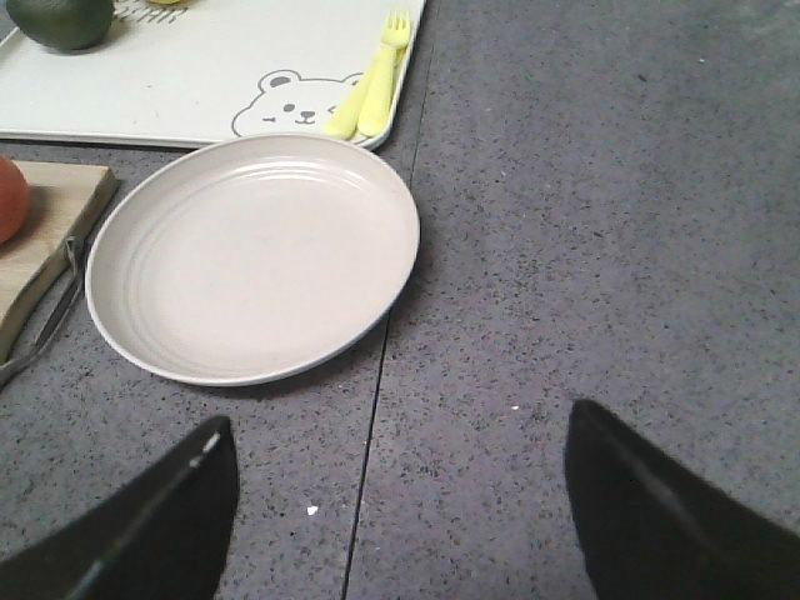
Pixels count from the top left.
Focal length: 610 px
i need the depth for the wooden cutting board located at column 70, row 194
As far as I can tell, the wooden cutting board located at column 70, row 194 is 0.424 metres from the camera.
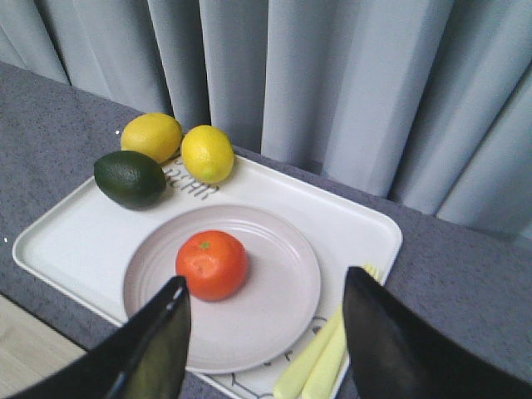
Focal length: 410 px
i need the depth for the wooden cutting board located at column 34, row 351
As far as I can tell, the wooden cutting board located at column 34, row 351 is 0.366 metres from the camera.
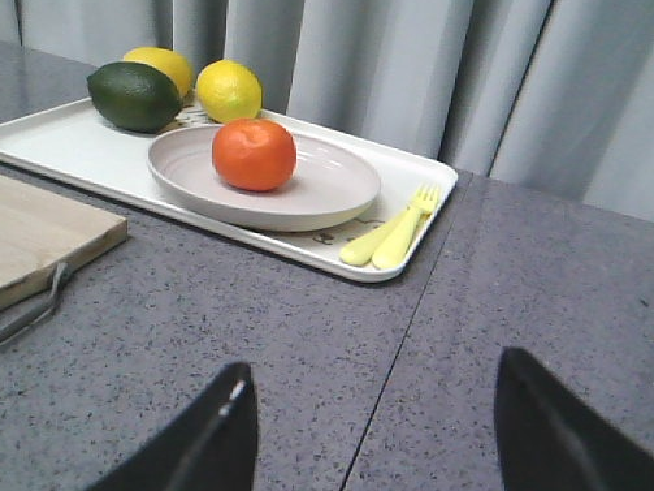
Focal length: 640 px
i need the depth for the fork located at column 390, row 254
As far as I can tell, the fork located at column 390, row 254 is 0.487 metres from the camera.
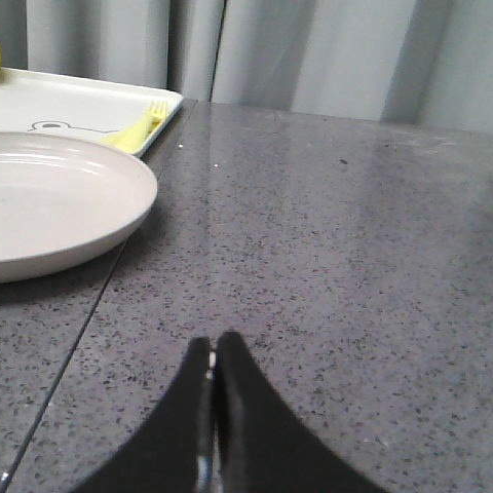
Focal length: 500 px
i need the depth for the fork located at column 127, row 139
As far as I can tell, the fork located at column 127, row 139 is 0.459 metres from the camera.
